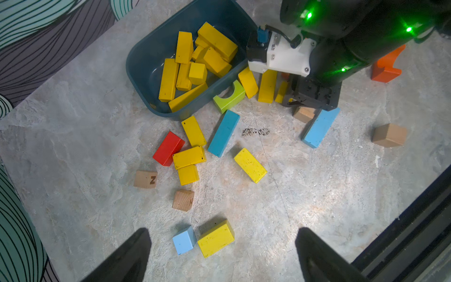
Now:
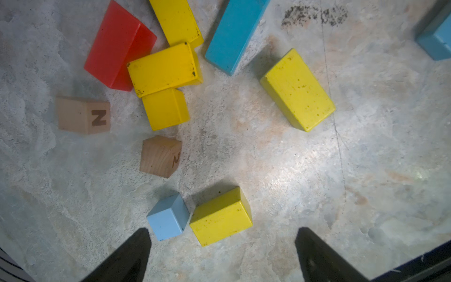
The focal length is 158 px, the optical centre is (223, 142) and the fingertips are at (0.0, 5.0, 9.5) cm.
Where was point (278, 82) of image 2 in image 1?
[239, 161]
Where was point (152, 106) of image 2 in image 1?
[182, 173]
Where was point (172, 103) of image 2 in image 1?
[191, 171]
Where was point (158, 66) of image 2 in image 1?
[186, 155]
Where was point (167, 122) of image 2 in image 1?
[188, 180]
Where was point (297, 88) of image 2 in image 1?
[248, 163]
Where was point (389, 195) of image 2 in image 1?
[314, 221]
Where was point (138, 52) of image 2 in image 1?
[177, 149]
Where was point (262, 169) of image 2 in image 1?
[239, 206]
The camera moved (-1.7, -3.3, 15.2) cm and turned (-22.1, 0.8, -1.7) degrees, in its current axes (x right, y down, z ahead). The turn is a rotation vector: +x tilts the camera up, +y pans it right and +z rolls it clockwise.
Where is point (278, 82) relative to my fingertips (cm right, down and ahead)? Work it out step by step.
In image 1: (239, 161)
Lens distortion: small
Without the rotation = (239, 161) rotated by (22.1, -0.8, 1.7) degrees = (238, 99)
Disparity in x = 238 - 278 = -40 px
Pixels from centre = 238 - 223 = 15 px
Depth = (focal length × move right - pixels from centre × move ahead) / disparity = (158 × (-1.7) - 15 × 15.2) / (-40) = (-268.6 - 228) / (-40) = -496.6 / (-40) = 12.4 cm
Right of the camera ≈ 4.4 cm
Down from the camera ≈ -4.4 cm
From the fingertips = (right, down, depth) - fingertips = (4.4, -4.4, 12.4) - (0.0, 5.0, 9.5) = (4.4, -9.4, 2.9) cm
If I closed now, would that point be between the fingertips? no
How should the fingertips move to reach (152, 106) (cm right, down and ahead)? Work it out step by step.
In image 1: (182, 173)
Lens distortion: small
Without the rotation = (182, 173) rotated by (22.1, -0.8, 1.7) degrees = (180, 110)
Disparity in x = 180 - 152 = 28 px
Pixels from centre = 180 - 223 = -43 px
Depth = (focal length × move right - pixels from centre × move ahead) / disparity = (158 × (-1.7) - (-43) × 15.2) / 28 = (-268.6 - (-653.6)) / 28 = 385 / 28 = 13.8 cm
Right of the camera = (x - centre x) × depth / focal length = (152 - 223) × 13.8 / 158 = -6.2 cm
Down from the camera = (y - centre y) × depth / focal length = (106 - 142) × 13.8 / 158 = -3.1 cm
From the fingertips = (right, down, depth) - fingertips = (-6.2, -3.1, 13.8) - (0.0, 5.0, 9.5) = (-6.2, -8.1, 4.3) cm
If I closed now, would that point be between the fingertips? no
